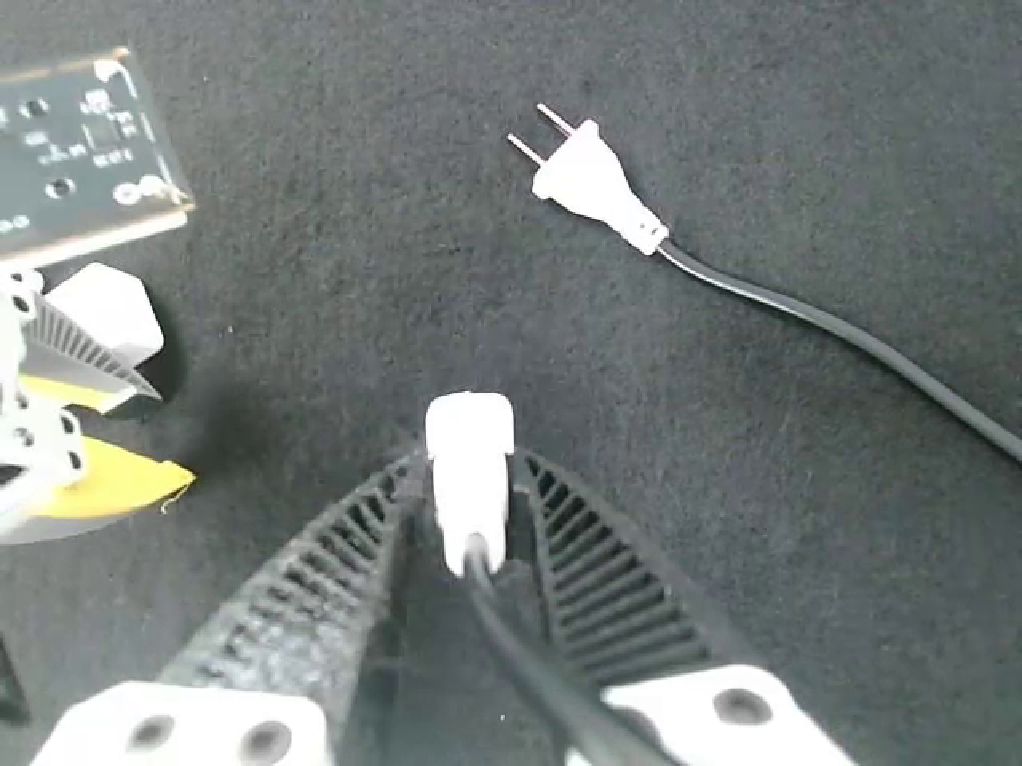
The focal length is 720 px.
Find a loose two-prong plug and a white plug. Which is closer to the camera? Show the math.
Loose two-prong plug: at (591, 174), depth ≈ 20.6 cm
White plug: at (467, 455), depth ≈ 12.7 cm
Comparison: 12.7 < 20.6
Answer: white plug
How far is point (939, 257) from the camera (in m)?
0.19
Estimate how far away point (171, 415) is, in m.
0.23
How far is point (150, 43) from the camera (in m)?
0.25
